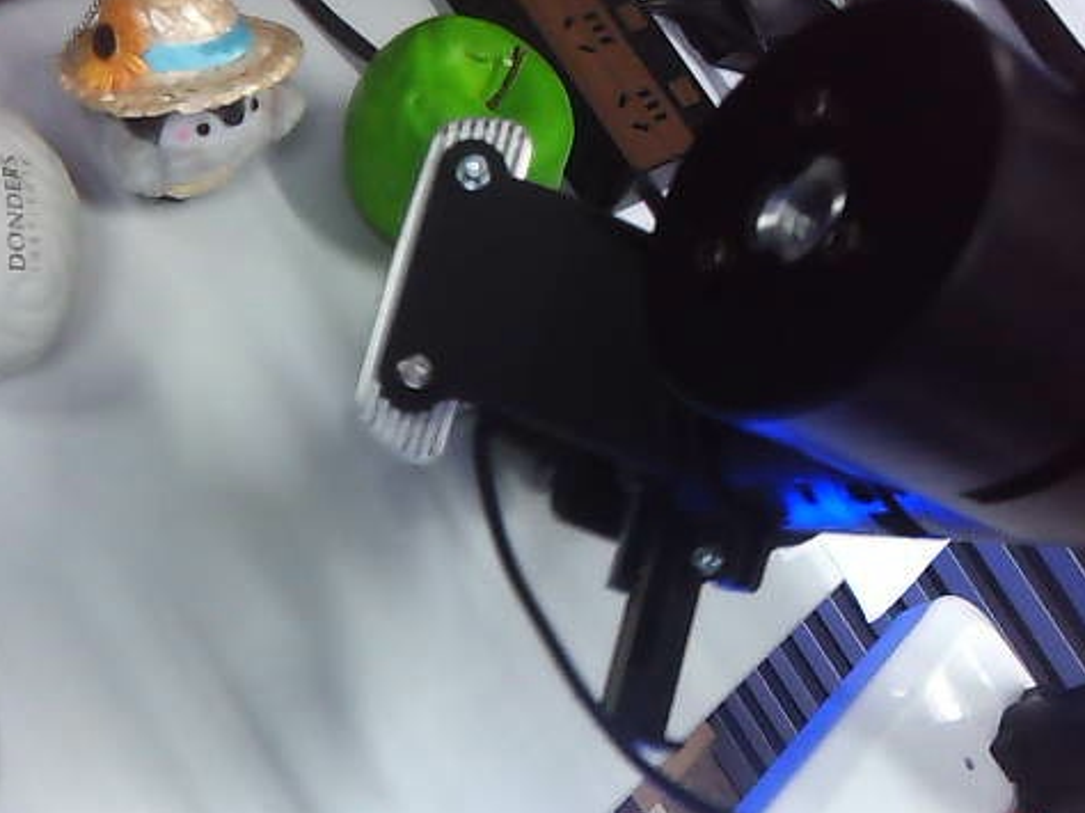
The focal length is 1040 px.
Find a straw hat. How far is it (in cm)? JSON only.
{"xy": [161, 46], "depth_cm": 30.5}
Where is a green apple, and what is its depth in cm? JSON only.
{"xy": [456, 67], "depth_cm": 35.1}
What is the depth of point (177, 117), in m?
0.314
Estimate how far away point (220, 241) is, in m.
0.359
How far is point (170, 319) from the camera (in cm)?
33.7
